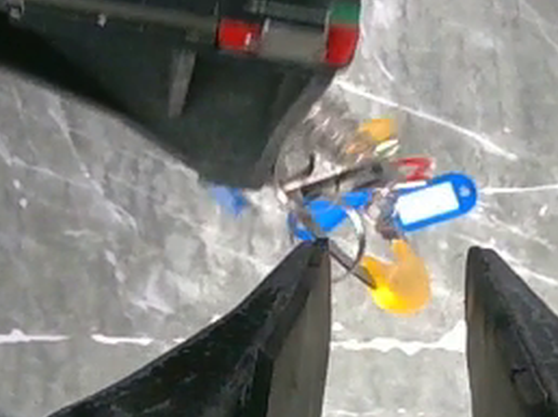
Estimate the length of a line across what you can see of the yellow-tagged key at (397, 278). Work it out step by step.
Physical size ≈ 3.0 cm
Opposite edges: (371, 289), (425, 267)
Apparent size = √((425 − 371)² + (289 − 267)²) = 58 px
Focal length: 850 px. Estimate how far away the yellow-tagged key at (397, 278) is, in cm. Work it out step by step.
Distance = focal length × physical size / apparent size = 850 × 3.0 / 58 = 44.0 cm
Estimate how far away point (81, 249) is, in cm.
43.6
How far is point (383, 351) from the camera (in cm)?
42.5
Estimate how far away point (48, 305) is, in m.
0.43
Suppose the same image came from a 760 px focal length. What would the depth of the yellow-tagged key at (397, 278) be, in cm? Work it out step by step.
Distance = focal length × physical size / apparent size = 760 × 3.0 / 58 = 39.3 cm
